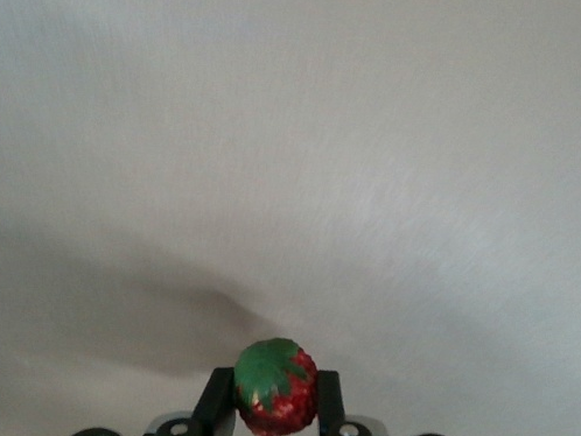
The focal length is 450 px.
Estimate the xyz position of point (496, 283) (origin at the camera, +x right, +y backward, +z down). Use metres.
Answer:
(0.092, -0.197, 0.029)

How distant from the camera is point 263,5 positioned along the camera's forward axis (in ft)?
0.531

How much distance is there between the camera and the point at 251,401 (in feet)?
0.441

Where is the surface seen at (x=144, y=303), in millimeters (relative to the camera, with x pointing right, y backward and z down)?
(-55, -169, 32)

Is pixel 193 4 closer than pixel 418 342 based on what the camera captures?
Yes

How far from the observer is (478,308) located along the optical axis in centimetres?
19.7

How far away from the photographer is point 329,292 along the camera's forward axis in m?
0.182

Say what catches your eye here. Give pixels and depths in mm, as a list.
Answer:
- small red strawberry (275, 389): 134 mm

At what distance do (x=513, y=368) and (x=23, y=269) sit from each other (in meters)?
0.211

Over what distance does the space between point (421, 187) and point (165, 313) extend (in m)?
0.113

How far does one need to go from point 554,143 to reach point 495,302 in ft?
0.241

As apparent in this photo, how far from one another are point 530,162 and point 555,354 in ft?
0.311

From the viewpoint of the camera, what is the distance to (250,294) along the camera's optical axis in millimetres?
176

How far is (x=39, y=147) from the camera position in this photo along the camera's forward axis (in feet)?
0.508

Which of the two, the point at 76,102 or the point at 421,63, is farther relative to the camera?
the point at 421,63

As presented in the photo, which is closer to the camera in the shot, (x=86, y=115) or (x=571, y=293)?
(x=86, y=115)

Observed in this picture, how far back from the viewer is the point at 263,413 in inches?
5.22

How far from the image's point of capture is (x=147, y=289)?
0.168 meters
